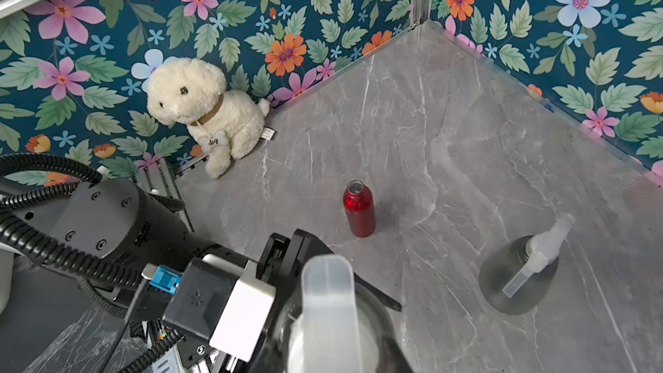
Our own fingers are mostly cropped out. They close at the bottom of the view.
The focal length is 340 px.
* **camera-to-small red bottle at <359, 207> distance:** 516 mm
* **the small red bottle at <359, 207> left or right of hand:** right
